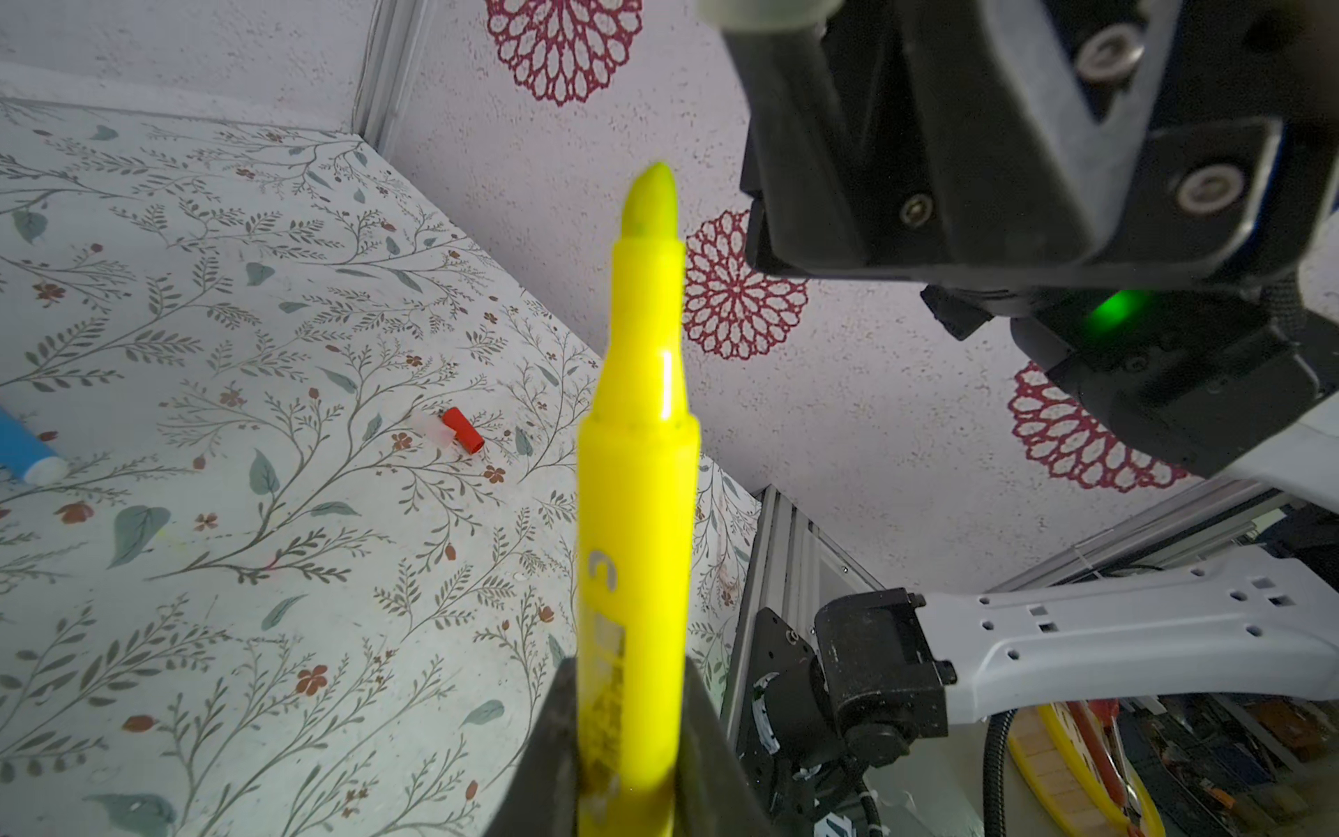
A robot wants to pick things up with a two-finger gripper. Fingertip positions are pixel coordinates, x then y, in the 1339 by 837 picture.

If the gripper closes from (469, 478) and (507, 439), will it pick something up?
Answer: No

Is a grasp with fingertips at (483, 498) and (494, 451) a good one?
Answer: No

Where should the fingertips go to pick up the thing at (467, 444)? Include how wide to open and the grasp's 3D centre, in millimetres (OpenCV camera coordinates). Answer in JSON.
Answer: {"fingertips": [[425, 398], [492, 474]], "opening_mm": 85, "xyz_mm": [-145, 18, 396]}

